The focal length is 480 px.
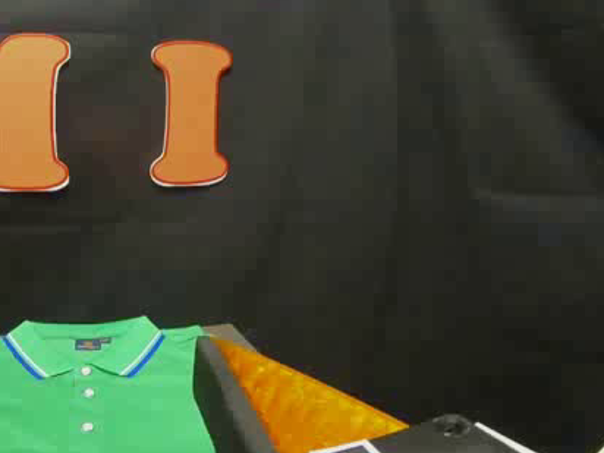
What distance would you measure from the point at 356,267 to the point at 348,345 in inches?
9.84

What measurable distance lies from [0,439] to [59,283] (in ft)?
1.90

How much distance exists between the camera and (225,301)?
106.3 centimetres

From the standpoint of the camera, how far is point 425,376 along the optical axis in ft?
3.97

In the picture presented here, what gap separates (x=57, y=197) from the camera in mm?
804

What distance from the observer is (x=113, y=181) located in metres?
0.85

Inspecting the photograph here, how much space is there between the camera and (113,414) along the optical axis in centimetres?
39.7

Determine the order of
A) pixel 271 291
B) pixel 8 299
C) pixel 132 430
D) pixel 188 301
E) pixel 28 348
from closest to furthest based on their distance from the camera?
pixel 132 430, pixel 28 348, pixel 8 299, pixel 188 301, pixel 271 291

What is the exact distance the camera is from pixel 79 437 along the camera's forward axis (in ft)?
1.18

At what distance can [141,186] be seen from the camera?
0.89m

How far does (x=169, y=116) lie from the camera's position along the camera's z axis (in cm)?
88.3

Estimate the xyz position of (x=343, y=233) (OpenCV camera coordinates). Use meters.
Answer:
(0.102, 0.021, 1.158)

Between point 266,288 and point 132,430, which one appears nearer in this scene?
point 132,430

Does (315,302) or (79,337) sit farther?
(315,302)

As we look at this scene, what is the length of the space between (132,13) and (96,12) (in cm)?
7.3

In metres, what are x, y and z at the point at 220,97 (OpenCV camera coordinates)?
(-0.156, -0.297, 0.931)

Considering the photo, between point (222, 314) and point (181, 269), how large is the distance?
0.17 metres
